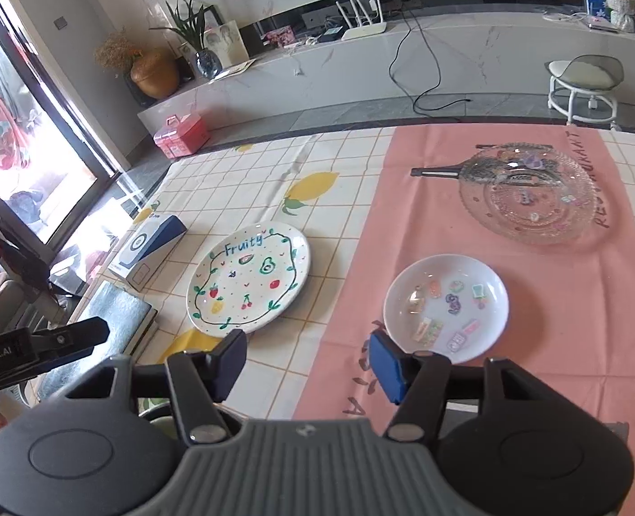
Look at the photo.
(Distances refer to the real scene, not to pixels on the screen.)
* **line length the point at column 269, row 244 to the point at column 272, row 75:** 53.5 inches.
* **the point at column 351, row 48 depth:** 46.9 inches.
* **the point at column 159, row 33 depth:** 62.3 inches.
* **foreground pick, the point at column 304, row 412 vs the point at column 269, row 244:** The point at column 304, row 412.
